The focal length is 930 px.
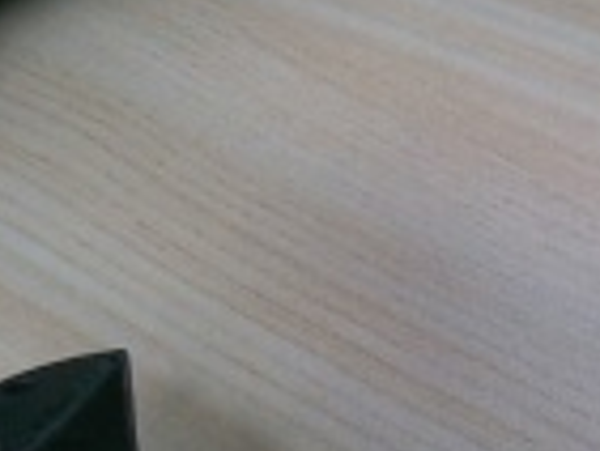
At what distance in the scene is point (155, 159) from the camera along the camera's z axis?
0.458ft

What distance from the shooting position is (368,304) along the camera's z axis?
4.73 inches

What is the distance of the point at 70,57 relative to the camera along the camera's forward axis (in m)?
0.153

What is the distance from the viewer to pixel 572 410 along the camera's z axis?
107 millimetres

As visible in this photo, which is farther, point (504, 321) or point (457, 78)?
point (457, 78)

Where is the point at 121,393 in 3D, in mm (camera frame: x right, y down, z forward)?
(-15, 15, 84)

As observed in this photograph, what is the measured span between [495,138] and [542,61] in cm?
1.5

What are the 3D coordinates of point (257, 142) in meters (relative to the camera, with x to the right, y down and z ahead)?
(-0.005, -0.012, 0.138)

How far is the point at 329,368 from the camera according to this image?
0.382 feet

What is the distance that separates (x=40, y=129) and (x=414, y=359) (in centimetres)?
6.7

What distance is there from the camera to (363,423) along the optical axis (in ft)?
0.366

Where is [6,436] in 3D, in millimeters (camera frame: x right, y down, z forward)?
(-21, 16, 72)

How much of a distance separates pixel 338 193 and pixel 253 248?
14 mm

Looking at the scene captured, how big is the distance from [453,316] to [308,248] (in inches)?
0.87

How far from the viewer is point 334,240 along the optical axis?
12.6cm

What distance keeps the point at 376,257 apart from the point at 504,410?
1.08 inches

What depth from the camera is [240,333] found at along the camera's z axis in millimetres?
122

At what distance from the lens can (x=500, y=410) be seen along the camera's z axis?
0.357 ft

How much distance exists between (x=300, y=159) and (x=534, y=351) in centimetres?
4.4
